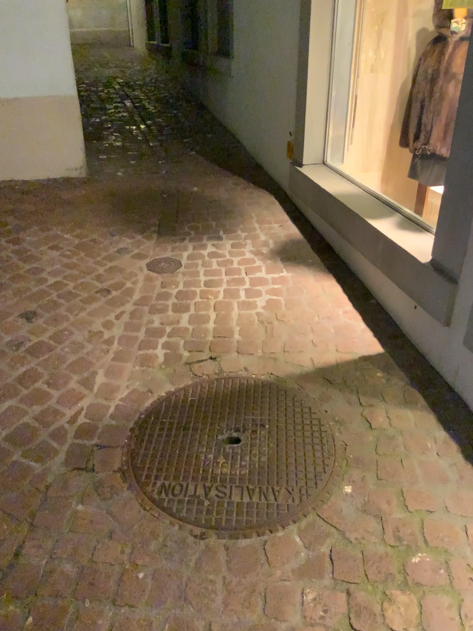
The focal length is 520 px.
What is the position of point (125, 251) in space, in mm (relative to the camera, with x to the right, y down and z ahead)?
(-623, -324, 2969)

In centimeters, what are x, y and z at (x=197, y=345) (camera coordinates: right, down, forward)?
(-17, 16, 225)

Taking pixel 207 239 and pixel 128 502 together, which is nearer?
pixel 128 502

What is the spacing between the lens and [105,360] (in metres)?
2.15

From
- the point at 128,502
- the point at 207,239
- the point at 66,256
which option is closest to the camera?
the point at 128,502

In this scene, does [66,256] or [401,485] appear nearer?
[401,485]

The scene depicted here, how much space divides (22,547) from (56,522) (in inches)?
4.2

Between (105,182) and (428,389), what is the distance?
9.32 ft

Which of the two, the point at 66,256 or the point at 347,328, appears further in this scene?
the point at 66,256

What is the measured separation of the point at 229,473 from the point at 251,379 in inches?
18.7

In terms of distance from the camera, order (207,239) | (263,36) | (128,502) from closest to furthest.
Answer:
(128,502), (207,239), (263,36)

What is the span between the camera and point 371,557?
1.40 metres

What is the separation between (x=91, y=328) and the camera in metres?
2.33

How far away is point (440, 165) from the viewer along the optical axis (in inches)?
117

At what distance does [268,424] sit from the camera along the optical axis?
6.08ft

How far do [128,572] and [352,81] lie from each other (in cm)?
297

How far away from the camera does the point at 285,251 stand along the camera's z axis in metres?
2.98

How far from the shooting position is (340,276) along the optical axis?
2.72 metres

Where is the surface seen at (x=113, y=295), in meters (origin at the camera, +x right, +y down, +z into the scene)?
(-0.60, -0.06, 2.57)

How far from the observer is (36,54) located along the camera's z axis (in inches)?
138

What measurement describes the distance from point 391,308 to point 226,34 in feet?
12.0

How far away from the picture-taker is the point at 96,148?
15.2 ft

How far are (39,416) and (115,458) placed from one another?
1.14 ft
